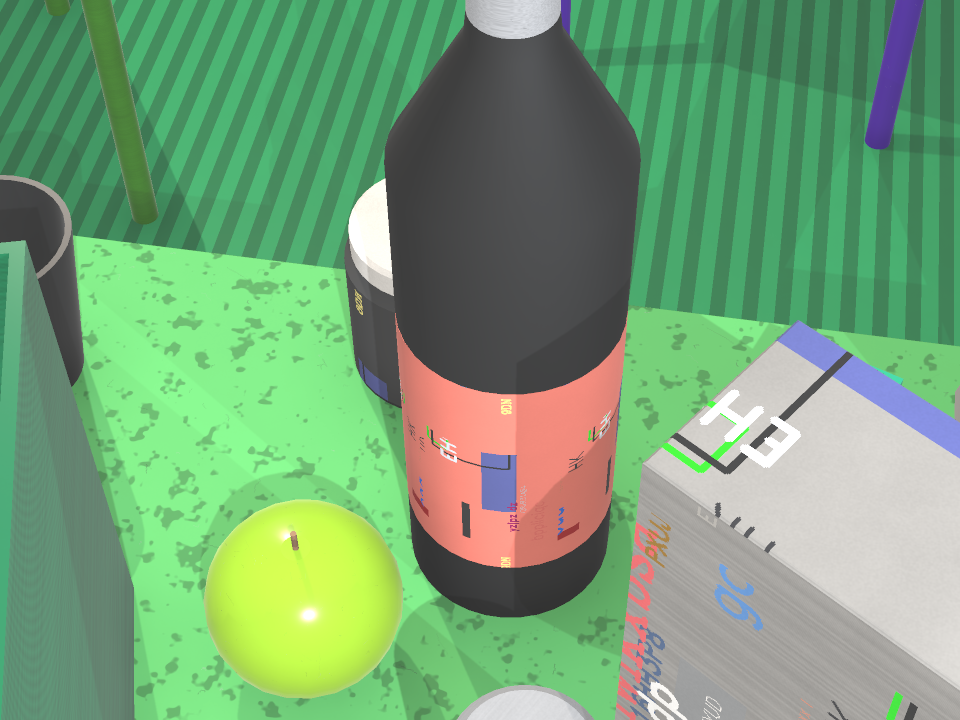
Checking: how far is the bottle at <511, 308> from my camera right now? A rough figure will do.
Answer:
58 cm
Seen from the camera, which is farther off, the surface at <472, 558> or the surface at <957, 99>?
Answer:
the surface at <957, 99>
So how far away from us is the surface at <420, 525> in this picture? A rough figure will do.
Answer:
72 cm
Estimate the distance from the camera to the surface at <684, 415>. A rough figure will do.
Answer:
80 cm
In terms of depth, which comes first from the camera: the surface at <476, 613> or the surface at <485, 366>?
Answer:
the surface at <485, 366>
Give me the depth of the surface at <477, 610>. A rough figure will do.
Answer:
73 cm
Quick check: how far is the surface at <420, 525> from the surface at <684, 415>? A rough figure will do.
Answer:
15 cm
What's the length of the vector from the bottle at <511, 308> to the surface at <957, 99>? A rough figure will do.
Answer:
148 cm
